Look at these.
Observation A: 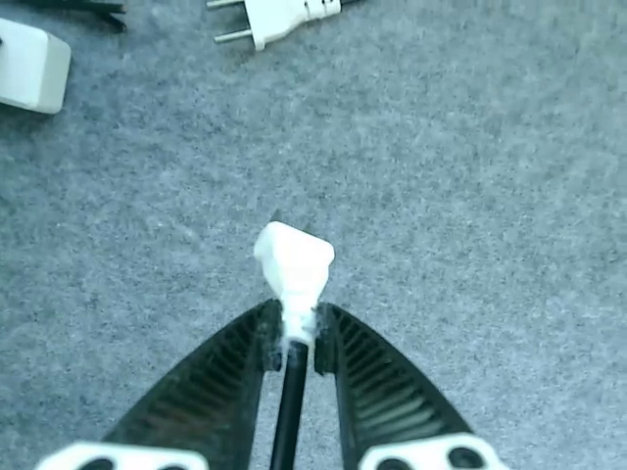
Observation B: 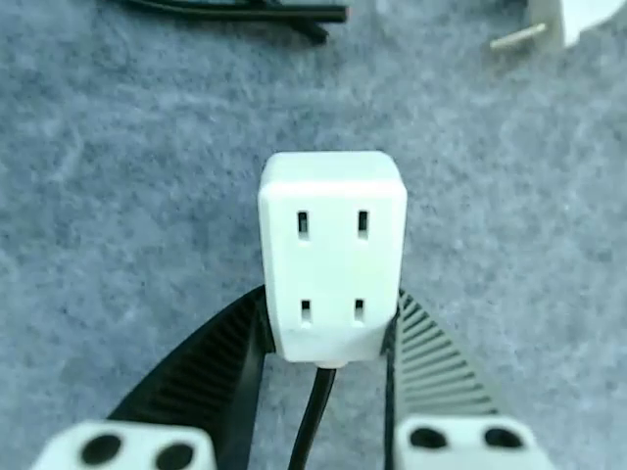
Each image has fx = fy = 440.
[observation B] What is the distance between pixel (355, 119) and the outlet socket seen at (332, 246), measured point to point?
Around 3.8 centimeters.
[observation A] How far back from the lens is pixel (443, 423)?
8.6 centimeters.
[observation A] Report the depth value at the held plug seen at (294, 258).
Estimated at 14.0 centimeters.
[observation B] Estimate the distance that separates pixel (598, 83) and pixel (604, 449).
They're about 12.6 centimeters apart.
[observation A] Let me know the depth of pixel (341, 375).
Maybe 10.2 centimeters.
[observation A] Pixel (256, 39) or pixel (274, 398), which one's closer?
It's pixel (256, 39).
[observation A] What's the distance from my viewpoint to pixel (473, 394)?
Roughly 23.0 centimeters from the viewpoint.
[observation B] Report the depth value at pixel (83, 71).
Pixel (83, 71) sits about 11.4 centimeters away.
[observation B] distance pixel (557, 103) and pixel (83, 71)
12.0 centimeters or so.
